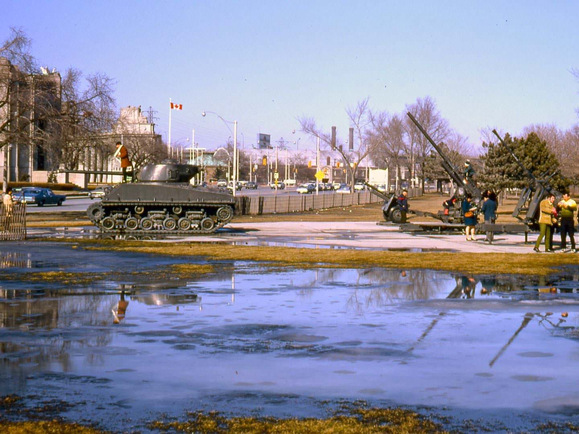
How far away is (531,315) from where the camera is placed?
11822 millimetres

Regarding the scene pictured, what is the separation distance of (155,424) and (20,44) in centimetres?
3175

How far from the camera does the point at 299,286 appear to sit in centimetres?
1505

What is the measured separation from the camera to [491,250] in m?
23.6

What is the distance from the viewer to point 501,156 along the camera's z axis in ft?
203

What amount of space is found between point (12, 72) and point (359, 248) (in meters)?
20.3

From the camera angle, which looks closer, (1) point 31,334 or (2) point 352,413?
(2) point 352,413

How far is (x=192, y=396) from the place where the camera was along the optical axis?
7321 mm

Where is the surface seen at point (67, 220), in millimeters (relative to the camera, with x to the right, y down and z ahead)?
(-10509, 162, 38579)

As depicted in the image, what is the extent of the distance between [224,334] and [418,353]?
99.5 inches

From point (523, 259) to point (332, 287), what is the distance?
7743 millimetres

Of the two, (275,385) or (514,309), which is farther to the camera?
(514,309)

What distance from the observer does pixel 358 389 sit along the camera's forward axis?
7578mm

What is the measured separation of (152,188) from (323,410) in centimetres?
2310

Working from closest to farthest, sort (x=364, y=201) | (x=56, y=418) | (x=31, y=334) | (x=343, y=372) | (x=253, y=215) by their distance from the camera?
(x=56, y=418), (x=343, y=372), (x=31, y=334), (x=253, y=215), (x=364, y=201)

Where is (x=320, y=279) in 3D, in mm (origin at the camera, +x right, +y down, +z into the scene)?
(617, 1246, 16290)

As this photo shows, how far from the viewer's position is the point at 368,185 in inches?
1433

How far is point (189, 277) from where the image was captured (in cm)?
1620

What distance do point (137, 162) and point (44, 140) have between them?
3912 cm

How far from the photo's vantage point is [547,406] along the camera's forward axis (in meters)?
6.99

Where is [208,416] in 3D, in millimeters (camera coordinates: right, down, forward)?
(-662, 1643, 6681)

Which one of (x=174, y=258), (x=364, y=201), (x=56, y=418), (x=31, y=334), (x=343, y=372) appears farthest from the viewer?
(x=364, y=201)

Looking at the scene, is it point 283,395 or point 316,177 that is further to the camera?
point 316,177
